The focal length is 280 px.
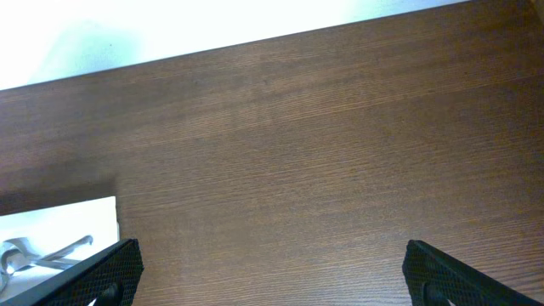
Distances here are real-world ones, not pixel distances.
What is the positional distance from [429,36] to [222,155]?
37.1 centimetres

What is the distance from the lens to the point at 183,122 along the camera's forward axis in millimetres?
424

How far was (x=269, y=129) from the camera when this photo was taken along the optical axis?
1.344 feet

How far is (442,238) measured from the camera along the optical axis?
352 millimetres

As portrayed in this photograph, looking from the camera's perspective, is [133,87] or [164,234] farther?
[133,87]

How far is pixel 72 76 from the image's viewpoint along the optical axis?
1.518 ft

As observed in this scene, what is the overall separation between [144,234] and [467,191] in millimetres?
445

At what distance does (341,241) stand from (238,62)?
310 mm

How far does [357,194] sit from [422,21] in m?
0.299

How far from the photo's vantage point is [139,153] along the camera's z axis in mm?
417

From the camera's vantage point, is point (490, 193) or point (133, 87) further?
point (133, 87)

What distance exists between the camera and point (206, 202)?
1.278 feet

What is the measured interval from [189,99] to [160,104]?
49 millimetres

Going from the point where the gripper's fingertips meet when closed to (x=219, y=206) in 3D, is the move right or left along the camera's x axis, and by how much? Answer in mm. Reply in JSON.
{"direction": "left", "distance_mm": 70}

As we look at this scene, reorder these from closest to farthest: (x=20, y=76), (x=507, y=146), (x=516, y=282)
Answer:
1. (x=516, y=282)
2. (x=507, y=146)
3. (x=20, y=76)

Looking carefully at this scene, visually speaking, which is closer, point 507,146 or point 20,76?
point 507,146

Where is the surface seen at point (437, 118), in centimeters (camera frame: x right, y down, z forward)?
(24.1, -4.8, 39.3)

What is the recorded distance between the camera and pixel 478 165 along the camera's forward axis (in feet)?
1.221

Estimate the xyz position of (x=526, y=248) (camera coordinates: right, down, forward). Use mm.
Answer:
(321, 121, 342)

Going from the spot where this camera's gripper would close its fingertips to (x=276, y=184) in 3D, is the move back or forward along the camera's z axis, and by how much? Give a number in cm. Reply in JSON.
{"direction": "forward", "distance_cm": 29.3}

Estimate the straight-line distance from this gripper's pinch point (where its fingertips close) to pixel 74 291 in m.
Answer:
0.055

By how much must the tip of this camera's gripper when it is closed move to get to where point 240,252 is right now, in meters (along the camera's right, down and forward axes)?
(-0.038, 0.099, 0.274)

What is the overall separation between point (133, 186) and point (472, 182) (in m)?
0.475

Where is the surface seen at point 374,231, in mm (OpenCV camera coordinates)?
(138, 105, 361)

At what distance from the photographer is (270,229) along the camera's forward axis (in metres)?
0.373

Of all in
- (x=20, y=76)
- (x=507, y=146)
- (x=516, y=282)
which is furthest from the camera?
(x=20, y=76)

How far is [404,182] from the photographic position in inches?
14.74
